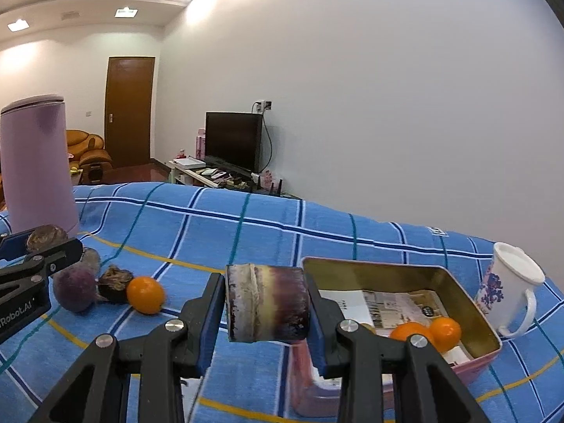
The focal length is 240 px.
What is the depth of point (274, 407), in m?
0.134
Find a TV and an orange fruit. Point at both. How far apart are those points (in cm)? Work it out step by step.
TV: pixel (233, 134), depth ~ 185.5 cm
Orange fruit: pixel (144, 293), depth ~ 19.9 cm
Offset across the image ~ 75.0 cm
Depth offset = 185.5 - 19.9 = 165.6 cm
Total distance = sqrt(offset across the image**2 + depth offset**2) = sqrt(75.0**2 + 165.6**2) = 181.8 cm
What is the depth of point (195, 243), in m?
0.309
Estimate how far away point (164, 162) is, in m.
3.647
